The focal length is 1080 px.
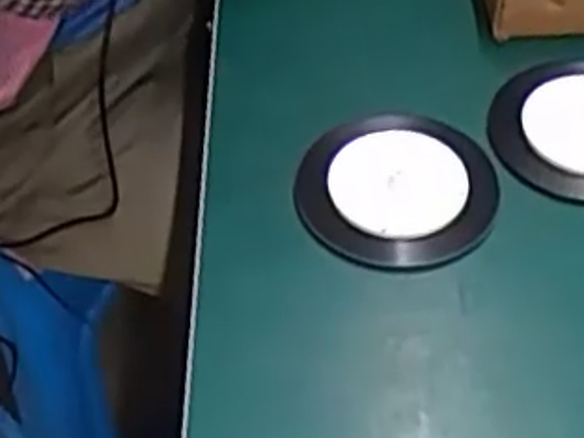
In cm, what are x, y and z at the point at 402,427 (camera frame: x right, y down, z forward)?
(4.8, 9.1, 47.4)

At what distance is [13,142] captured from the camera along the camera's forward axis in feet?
2.629

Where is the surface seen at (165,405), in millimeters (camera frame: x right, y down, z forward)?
(-123, 180, 1033)

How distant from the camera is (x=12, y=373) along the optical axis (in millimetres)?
1042

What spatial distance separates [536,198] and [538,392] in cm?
11.7

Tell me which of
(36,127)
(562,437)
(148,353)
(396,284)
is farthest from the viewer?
(148,353)

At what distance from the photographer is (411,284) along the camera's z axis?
525 millimetres

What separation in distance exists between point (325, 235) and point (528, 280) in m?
0.102

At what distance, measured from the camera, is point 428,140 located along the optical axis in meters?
0.565

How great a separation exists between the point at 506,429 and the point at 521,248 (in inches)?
4.06

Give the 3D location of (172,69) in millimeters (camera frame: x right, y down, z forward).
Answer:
(-96, -119, 858)

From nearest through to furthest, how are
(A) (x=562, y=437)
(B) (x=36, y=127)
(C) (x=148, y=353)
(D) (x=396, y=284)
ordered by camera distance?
(A) (x=562, y=437), (D) (x=396, y=284), (B) (x=36, y=127), (C) (x=148, y=353)

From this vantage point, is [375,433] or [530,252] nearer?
[375,433]

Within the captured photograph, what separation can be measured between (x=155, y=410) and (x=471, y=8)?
21.94 inches

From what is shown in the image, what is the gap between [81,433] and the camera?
108.8 centimetres

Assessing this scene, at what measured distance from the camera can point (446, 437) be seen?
471 mm

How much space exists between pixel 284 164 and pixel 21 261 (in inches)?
14.30

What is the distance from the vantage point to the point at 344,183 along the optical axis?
553 mm

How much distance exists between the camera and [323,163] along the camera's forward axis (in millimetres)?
564

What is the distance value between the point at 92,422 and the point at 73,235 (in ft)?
1.033

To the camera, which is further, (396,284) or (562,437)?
(396,284)

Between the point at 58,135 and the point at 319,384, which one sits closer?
the point at 319,384

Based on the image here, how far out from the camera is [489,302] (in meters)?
0.514
